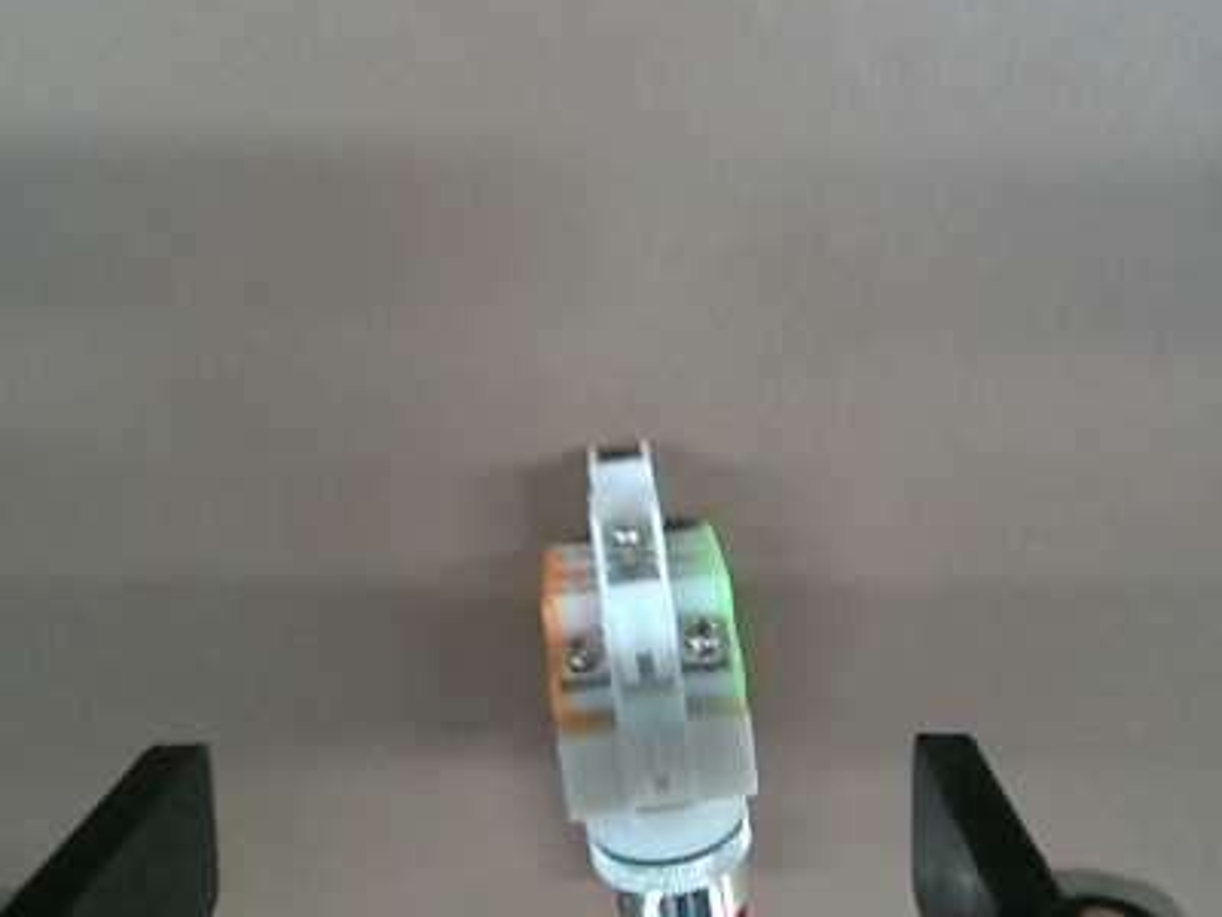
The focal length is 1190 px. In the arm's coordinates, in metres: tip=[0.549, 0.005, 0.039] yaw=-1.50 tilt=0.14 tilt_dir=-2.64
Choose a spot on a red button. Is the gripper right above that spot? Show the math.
Red button: pixel (643, 710)
Where the gripper would land: (570, 711)
Gap right in the picture: about 0.011 m
Gap up in the picture: about 0.000 m
Picture right, in the arm's axes = (cos(yaw), sin(yaw)) = (cos(-1.50), sin(-1.50)) = (0.071, -0.997)
Picture up, in the arm's axes = (-sin(yaw), cos(yaw)) = (0.997, 0.071)
Move = gap right * picture right + gap up * picture up = 0.011 * (0.071, -0.997) + 0.000 * (0.997, 0.071) = (0.001, -0.011) m
New position = tip + move = (0.549, 0.005) + (0.001, -0.011) = (0.550, -0.006) m
Length of the move = sqrt(0.001^2 + (-0.011)^2) = 0.011 m
Lined up (within 0.02 m)? 0.011 < 0.02, so yes
